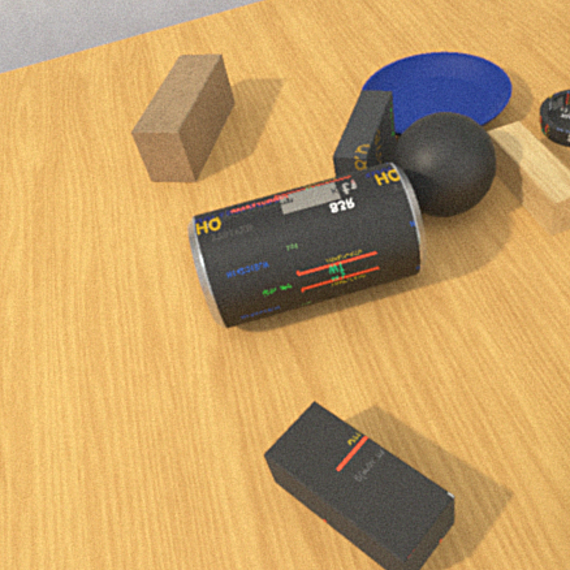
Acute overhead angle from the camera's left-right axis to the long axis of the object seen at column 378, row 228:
12 deg
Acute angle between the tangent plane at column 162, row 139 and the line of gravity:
0 deg
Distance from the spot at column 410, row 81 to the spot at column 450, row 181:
7 inches
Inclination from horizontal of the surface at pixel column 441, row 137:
22 deg
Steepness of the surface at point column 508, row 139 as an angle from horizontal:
1 deg
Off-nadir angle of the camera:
44 deg
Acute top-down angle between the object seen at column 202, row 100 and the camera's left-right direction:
76 deg
